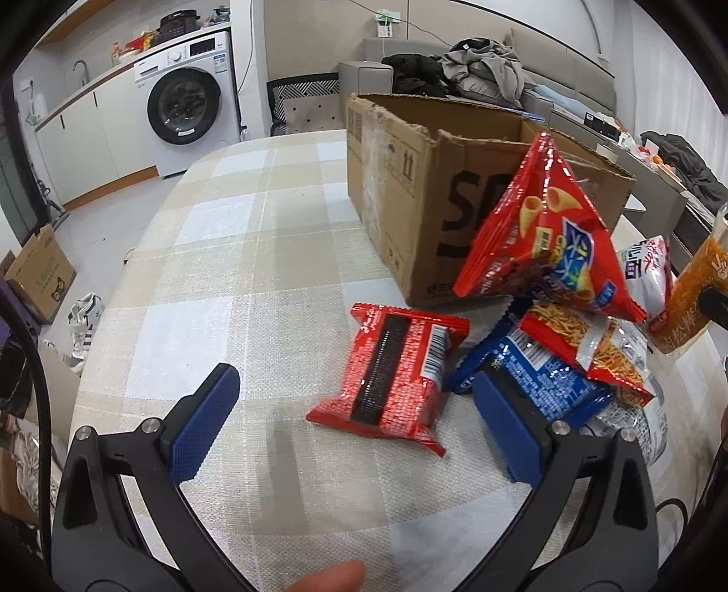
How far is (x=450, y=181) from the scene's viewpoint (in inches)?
5.50

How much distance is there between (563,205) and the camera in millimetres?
113

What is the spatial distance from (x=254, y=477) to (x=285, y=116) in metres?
2.948

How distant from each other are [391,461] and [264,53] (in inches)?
112.15

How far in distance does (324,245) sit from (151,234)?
0.257 m

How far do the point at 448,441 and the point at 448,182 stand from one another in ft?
0.523

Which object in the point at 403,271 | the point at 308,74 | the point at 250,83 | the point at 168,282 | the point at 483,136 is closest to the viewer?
the point at 403,271

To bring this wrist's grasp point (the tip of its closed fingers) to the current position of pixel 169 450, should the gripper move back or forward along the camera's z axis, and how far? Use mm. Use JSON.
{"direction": "back", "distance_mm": 76}

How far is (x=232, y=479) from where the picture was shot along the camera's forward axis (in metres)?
0.135

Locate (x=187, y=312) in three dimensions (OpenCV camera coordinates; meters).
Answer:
(-0.157, 0.025, 0.226)

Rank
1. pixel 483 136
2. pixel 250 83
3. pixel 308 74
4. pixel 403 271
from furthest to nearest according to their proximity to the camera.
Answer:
pixel 308 74 > pixel 250 83 > pixel 483 136 > pixel 403 271

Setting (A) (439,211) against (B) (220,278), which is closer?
(A) (439,211)

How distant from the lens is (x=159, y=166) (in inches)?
68.22

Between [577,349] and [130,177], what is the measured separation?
2.979 metres

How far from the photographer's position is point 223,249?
0.934 ft

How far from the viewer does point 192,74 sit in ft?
3.981

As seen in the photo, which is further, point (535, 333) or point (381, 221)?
point (381, 221)

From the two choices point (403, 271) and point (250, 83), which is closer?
point (403, 271)

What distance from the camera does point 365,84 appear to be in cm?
134.0

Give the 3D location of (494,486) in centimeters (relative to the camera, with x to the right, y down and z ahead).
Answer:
(8.9, 13.1, 13.2)

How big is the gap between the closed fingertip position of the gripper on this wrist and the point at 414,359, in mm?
48

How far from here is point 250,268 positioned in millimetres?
265

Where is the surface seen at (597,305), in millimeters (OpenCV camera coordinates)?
(134, 11, 114)

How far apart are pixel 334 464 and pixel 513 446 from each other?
0.389 feet

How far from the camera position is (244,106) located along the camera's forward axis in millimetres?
1530

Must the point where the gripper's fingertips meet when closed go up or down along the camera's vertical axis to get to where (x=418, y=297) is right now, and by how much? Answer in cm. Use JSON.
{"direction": "up", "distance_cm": 2.6}

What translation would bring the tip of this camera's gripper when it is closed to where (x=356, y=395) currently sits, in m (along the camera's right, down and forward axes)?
(0.000, 0.027, 0.021)
